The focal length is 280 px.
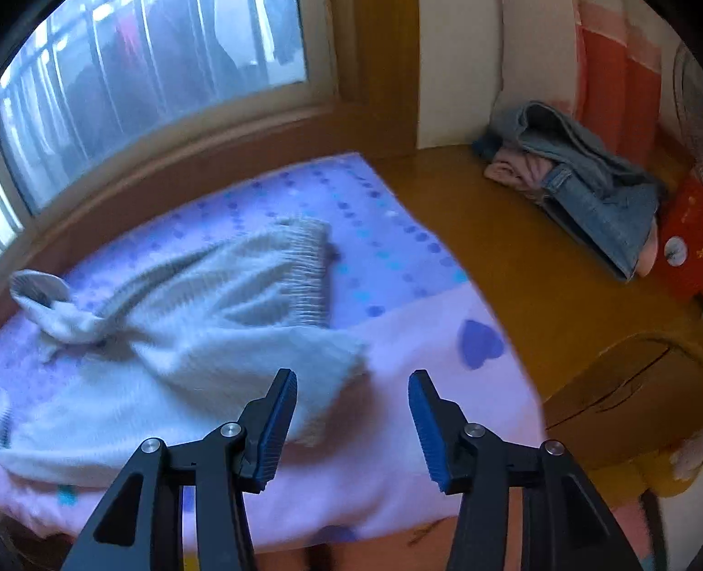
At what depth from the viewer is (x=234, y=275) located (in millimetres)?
224

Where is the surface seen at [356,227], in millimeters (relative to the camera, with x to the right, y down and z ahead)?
(5, -61, 290)

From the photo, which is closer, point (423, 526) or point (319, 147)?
point (423, 526)

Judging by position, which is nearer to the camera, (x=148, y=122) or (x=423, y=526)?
(x=423, y=526)

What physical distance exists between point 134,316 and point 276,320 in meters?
0.15

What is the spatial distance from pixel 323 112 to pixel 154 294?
353 mm

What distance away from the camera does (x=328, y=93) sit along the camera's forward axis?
1.393 ft

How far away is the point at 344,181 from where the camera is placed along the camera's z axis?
1.152 ft

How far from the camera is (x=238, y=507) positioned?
0.05 metres

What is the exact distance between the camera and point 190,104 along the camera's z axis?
1.154 ft

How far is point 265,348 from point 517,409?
7.09 inches

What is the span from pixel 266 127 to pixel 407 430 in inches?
16.62

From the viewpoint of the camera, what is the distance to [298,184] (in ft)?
1.17

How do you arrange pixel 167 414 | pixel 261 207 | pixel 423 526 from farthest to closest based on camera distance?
pixel 261 207, pixel 167 414, pixel 423 526

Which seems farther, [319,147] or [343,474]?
[319,147]

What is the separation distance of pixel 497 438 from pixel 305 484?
5.38 inches

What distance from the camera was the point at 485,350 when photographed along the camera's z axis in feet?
0.64

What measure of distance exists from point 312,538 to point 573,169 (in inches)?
20.97

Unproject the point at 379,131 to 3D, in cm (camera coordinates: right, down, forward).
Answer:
(4.6, -25.9, 42.0)

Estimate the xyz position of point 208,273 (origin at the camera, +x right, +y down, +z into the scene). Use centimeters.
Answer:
(-12.6, -1.2, 22.7)

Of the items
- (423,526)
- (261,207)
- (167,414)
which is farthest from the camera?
(261,207)

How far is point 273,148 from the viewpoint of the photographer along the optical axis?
392 mm

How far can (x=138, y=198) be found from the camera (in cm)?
33.8
